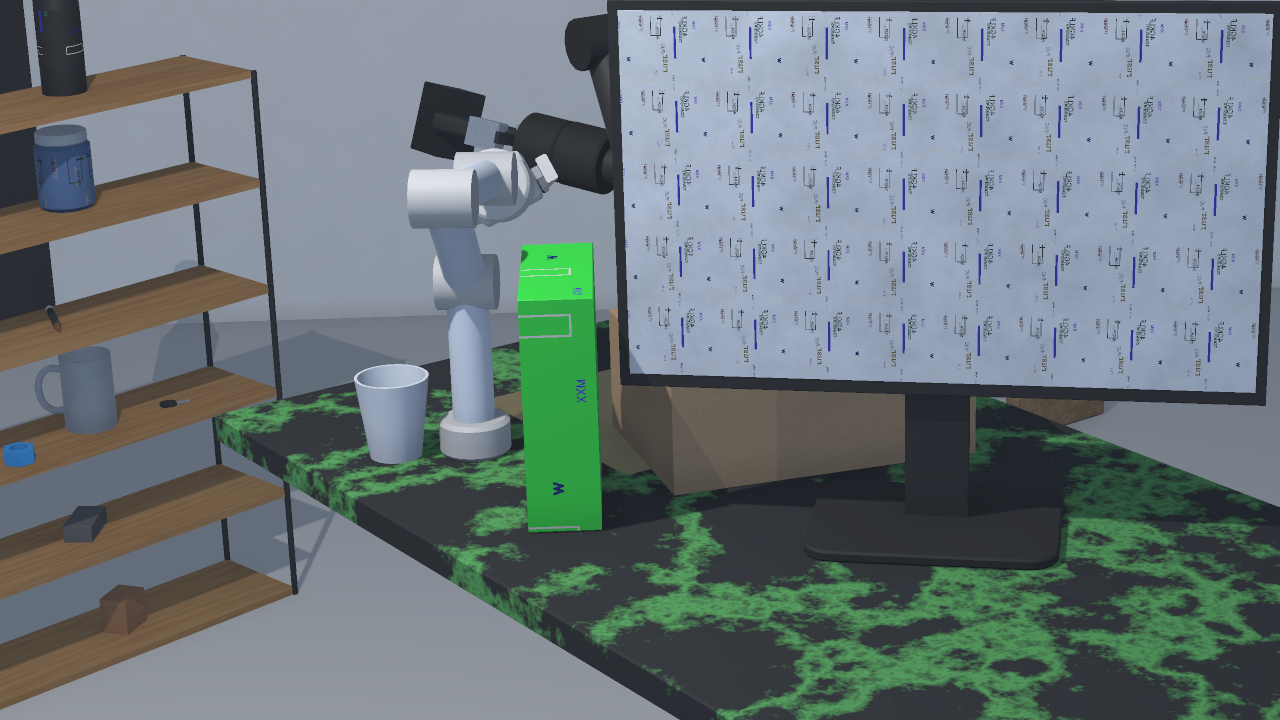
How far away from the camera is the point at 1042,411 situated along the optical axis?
4.375 metres

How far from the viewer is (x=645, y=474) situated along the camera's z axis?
2463 mm

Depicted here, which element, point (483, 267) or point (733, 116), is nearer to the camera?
point (733, 116)

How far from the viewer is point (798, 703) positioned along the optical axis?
199.9 centimetres

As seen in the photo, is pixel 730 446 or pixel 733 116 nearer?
pixel 733 116

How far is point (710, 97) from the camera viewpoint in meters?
2.222

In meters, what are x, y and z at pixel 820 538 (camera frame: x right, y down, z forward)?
(0.157, 0.155, 2.278)

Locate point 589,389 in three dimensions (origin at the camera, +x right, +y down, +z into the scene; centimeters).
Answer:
(-4.4, 2.6, 229.2)

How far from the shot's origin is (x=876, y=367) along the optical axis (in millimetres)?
2273

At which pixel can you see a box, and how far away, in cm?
(445, 105), 306.9 cm

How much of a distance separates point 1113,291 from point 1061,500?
22.7cm

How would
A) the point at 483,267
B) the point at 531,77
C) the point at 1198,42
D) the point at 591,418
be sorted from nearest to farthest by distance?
the point at 1198,42, the point at 591,418, the point at 483,267, the point at 531,77

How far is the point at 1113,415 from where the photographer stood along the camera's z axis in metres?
4.460

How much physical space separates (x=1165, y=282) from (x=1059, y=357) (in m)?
0.111

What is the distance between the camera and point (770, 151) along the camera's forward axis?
2.228m

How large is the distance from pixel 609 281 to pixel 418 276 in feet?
1.216

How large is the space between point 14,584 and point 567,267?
1.435m

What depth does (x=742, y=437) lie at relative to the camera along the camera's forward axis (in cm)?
241.1
